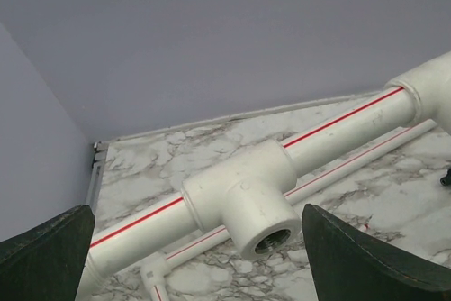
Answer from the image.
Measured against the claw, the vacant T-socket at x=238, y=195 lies right.
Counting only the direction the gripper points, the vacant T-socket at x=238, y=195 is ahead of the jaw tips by 0.028 metres.
